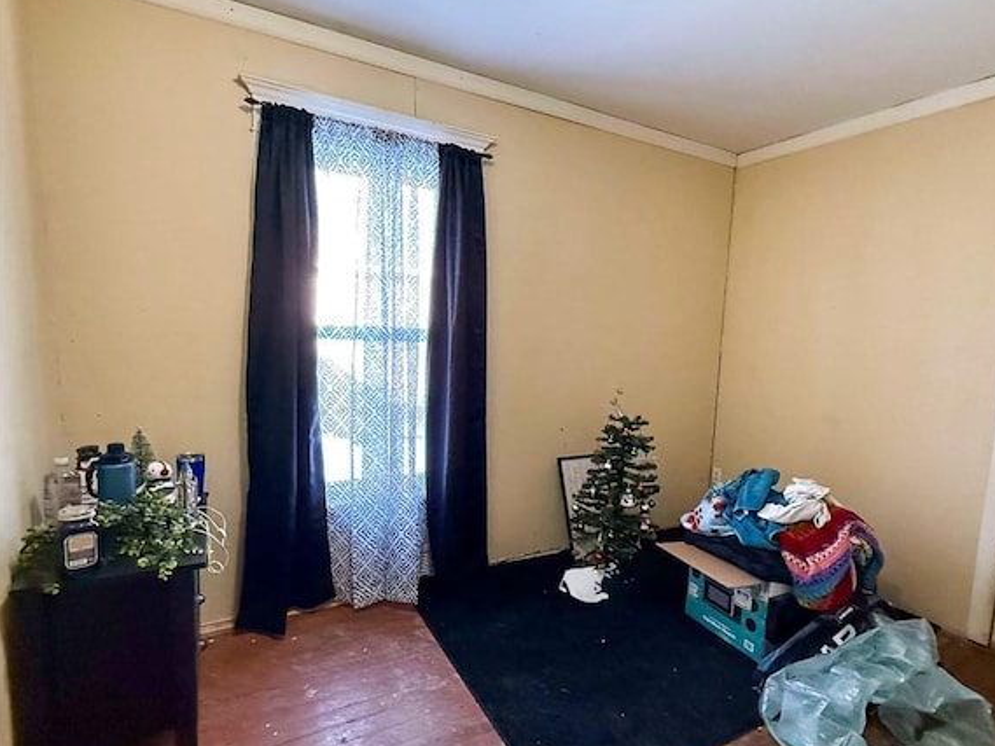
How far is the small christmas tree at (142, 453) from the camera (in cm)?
187.0
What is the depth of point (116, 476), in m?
1.669
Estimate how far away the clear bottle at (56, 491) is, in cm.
179.4
